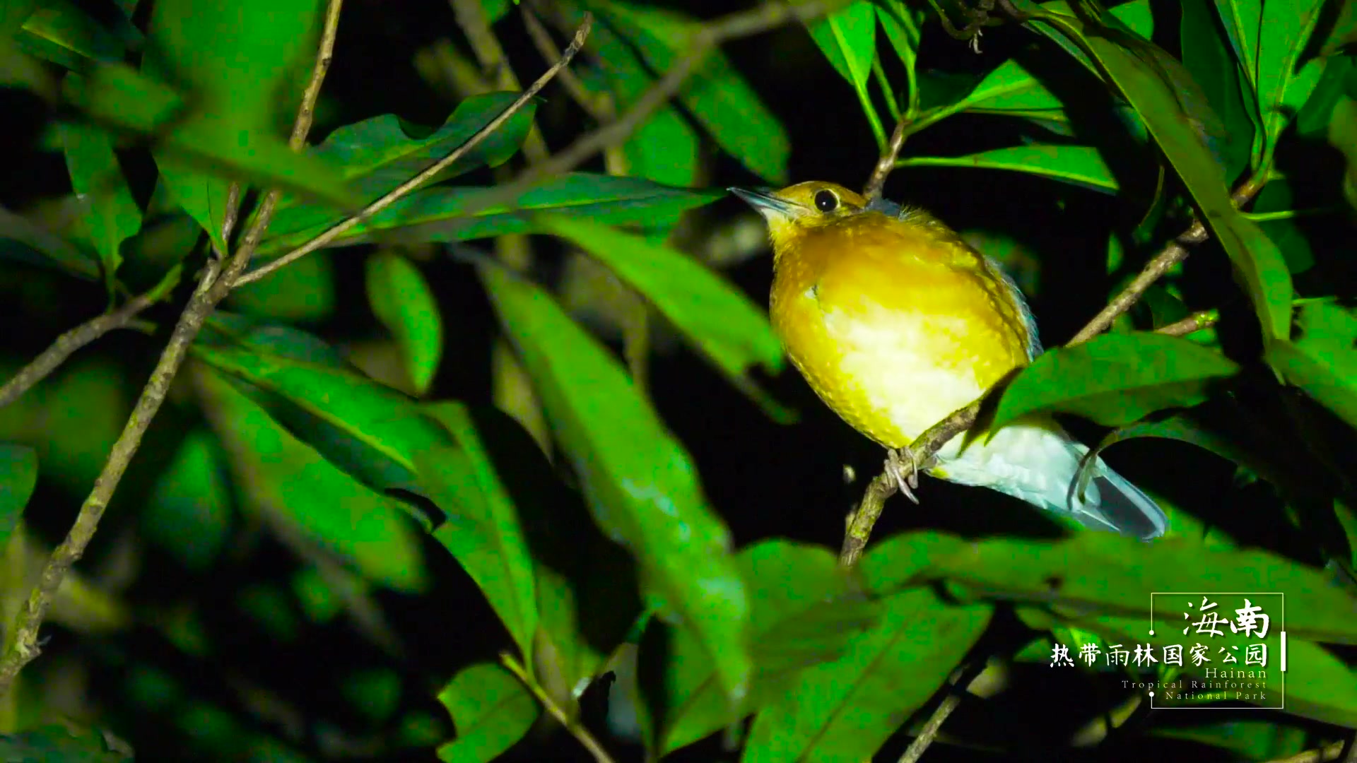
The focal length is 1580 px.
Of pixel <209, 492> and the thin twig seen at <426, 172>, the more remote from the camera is pixel <209, 492>.
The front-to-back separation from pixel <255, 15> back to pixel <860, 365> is ten inches.
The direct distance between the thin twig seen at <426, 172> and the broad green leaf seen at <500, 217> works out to two inches.
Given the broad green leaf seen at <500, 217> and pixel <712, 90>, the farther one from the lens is pixel <712, 90>.
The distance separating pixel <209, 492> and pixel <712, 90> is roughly twelve inches.
